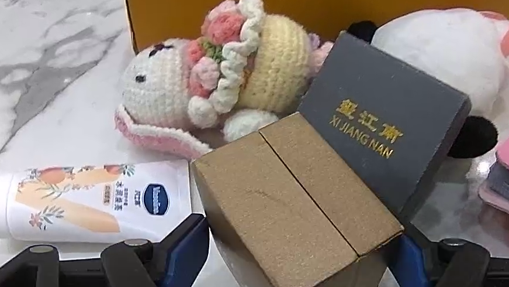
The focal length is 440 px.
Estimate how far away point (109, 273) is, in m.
0.08
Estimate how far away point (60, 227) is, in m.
0.19
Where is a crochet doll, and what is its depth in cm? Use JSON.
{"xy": [208, 74], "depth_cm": 21.1}
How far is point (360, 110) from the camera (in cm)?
20.6
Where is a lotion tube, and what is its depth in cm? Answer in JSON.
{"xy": [85, 199], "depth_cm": 20.1}
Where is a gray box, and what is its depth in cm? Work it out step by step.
Location: (384, 126)
Opposite edges: (307, 91), (441, 164)
Size in pixels = sqrt((441 - 307)^2 + (164 - 91)^2) = 153 px
Physical size: about 7.5 cm
Distance = focal length * physical size / size in pixels = 440 * 7.5 / 153 = 21.6 cm
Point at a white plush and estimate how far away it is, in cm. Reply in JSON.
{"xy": [447, 50], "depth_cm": 22.9}
